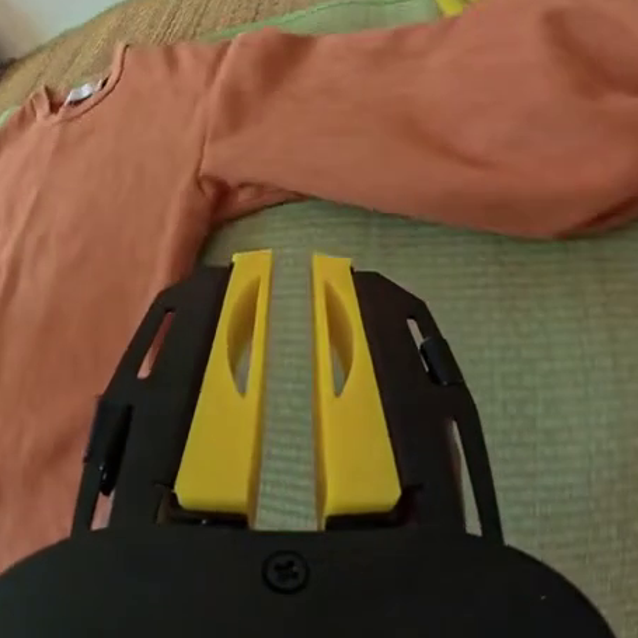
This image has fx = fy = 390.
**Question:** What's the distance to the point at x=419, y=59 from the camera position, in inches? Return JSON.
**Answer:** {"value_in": 12.1}

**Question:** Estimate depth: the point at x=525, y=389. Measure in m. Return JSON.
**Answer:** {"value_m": 0.236}

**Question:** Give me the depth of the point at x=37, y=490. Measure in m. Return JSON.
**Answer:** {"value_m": 0.292}

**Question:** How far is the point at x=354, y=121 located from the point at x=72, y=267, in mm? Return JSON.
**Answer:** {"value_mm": 334}

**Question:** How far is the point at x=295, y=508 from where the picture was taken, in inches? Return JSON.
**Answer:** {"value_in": 9.8}

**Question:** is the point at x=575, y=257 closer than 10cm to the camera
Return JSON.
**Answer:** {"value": false}

